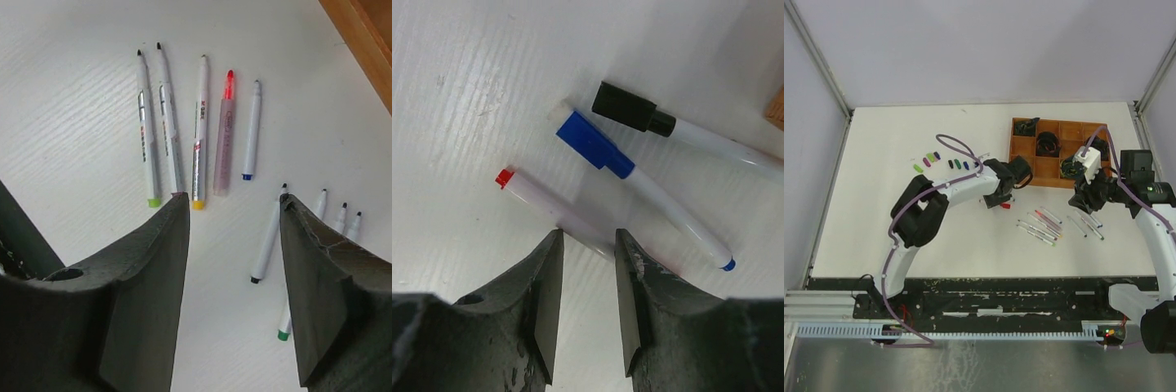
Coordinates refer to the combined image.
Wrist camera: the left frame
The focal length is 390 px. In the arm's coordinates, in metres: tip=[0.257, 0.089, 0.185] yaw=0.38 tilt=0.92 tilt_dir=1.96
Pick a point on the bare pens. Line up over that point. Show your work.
Bare pens: at (201, 131)
Where the gripper would land: (238, 182)
Gap right in the image ≈ -0.030 m
Gap up in the image ≈ 0.042 m
Image right, in the arm's axes = (cos(yaw), sin(yaw)) = (cos(0.38), sin(0.38)) = (0.929, 0.371)
Image up, in the arm's axes = (-sin(yaw), cos(yaw)) = (-0.371, 0.929)
Move = gap right × image right + gap up × image up = -0.030 × (0.929, 0.371) + 0.042 × (-0.371, 0.929) = (-0.043, 0.028) m
Goal = tip + move = (0.257, 0.089) + (-0.043, 0.028) = (0.214, 0.117) m
Distance to move = √((-0.043)² + 0.028²) = 0.051 m
Lined up before moving (within 0.02 m)? 0.051 ≥ 0.02, so no
